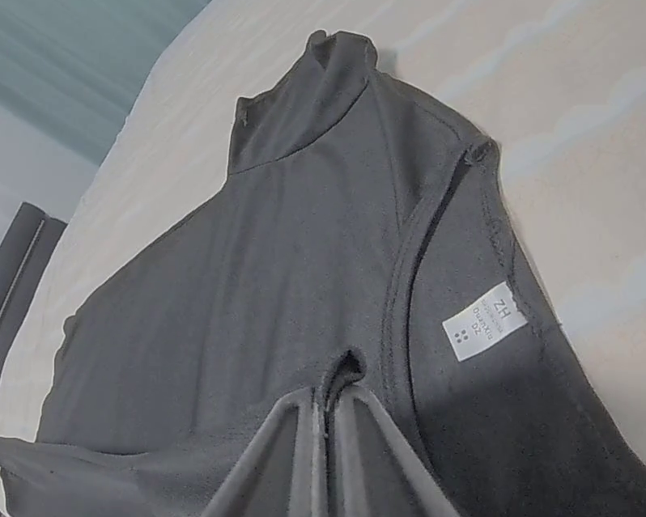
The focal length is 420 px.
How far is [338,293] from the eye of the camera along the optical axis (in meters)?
0.228

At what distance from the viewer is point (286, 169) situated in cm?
32.7

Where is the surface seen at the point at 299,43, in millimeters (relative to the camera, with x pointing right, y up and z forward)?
(-26, 243, 437)

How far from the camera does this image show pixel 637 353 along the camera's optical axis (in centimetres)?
12.1

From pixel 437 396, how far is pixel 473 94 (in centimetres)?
16.2

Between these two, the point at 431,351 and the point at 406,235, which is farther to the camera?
the point at 406,235

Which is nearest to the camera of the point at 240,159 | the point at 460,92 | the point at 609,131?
the point at 609,131

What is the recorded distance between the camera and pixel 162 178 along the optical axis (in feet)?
1.874

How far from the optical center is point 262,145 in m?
0.368

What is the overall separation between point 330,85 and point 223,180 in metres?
0.159

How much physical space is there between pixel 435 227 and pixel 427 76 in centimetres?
11.8

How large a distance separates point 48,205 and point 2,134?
50.2 cm

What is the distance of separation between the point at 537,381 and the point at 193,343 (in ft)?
0.788

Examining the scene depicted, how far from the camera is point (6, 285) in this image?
6.169ft

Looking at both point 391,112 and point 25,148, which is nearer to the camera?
point 391,112

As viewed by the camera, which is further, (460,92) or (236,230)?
(236,230)

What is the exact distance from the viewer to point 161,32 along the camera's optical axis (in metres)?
1.572

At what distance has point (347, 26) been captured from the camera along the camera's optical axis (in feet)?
1.217

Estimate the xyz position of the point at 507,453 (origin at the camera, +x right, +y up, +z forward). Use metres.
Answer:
(0.061, -0.067, 0.132)

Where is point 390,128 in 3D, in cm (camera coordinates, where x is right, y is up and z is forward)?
(3.9, 7.3, 23.0)

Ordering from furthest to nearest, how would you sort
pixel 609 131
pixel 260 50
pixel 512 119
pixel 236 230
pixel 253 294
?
pixel 260 50
pixel 236 230
pixel 253 294
pixel 512 119
pixel 609 131

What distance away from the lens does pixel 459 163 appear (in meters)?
0.202

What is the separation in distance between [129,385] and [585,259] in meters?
0.354
